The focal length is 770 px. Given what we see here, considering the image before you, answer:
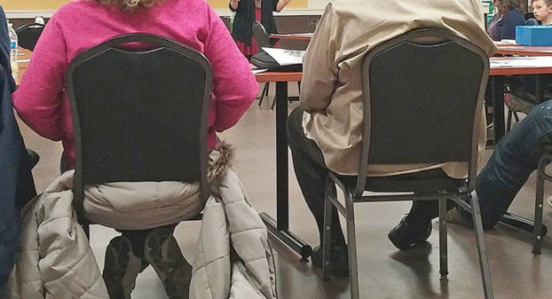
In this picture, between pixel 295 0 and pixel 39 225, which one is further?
pixel 295 0

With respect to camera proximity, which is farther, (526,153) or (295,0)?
(295,0)

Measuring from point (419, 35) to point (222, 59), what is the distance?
0.54 meters

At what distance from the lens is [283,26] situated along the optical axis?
40.0ft

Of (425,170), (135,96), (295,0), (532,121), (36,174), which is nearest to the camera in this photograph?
(135,96)

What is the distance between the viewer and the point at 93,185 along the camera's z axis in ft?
6.50

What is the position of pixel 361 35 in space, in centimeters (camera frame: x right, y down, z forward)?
(24, -32, 216)

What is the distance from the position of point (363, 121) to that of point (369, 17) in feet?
0.96

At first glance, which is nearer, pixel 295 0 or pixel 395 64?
pixel 395 64

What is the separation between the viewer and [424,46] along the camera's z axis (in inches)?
83.9

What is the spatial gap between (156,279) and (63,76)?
0.93 metres

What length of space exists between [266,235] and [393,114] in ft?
1.65

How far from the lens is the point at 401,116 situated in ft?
7.17

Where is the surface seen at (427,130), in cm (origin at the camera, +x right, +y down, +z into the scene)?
(43, -5, 221)

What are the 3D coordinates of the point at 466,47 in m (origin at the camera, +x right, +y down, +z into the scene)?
(0.53, -0.28, 2.15)

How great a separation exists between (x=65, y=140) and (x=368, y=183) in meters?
0.87

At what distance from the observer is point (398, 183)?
2274 millimetres

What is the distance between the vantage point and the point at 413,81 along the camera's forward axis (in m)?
2.16

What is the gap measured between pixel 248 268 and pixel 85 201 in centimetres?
45

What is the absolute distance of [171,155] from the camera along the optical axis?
78.2 inches

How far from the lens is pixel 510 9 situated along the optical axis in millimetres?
5722

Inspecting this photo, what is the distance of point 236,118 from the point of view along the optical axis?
2155 mm

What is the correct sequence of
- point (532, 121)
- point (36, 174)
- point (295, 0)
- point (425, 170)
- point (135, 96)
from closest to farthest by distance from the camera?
1. point (135, 96)
2. point (425, 170)
3. point (532, 121)
4. point (36, 174)
5. point (295, 0)
